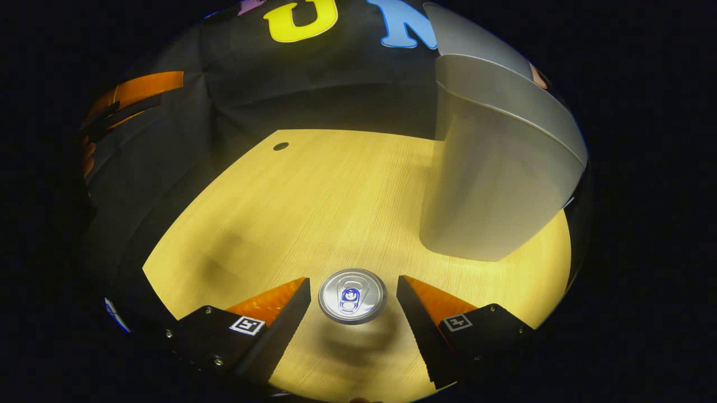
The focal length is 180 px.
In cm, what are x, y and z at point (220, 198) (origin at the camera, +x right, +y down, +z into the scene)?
(-35.9, -2.1, 38.0)

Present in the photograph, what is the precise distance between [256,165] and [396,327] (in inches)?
21.82

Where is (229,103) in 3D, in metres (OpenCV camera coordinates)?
(-0.558, -0.517, 0.511)

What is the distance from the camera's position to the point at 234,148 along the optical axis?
713 millimetres

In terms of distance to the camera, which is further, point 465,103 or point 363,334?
point 363,334

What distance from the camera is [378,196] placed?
1.099 feet

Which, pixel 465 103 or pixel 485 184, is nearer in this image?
pixel 465 103

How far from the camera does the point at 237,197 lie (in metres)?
0.374

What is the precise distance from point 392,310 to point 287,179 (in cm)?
36.6

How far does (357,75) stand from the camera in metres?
0.410

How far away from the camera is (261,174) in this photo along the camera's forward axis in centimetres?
42.4

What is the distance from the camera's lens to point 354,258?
0.253m

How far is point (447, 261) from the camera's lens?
234 millimetres

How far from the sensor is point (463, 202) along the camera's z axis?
15.5 centimetres

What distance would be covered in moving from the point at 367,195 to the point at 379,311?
9.94 inches

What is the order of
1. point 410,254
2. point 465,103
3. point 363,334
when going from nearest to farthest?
point 465,103
point 363,334
point 410,254

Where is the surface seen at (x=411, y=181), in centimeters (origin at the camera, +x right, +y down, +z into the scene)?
(11.8, -5.7, 35.7)

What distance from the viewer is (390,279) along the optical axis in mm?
226

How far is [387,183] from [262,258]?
286 millimetres

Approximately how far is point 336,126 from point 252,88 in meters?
0.434

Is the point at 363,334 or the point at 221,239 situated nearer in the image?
the point at 363,334

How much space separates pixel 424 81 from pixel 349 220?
1.622 feet

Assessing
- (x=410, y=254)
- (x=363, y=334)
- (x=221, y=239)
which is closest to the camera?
(x=363, y=334)
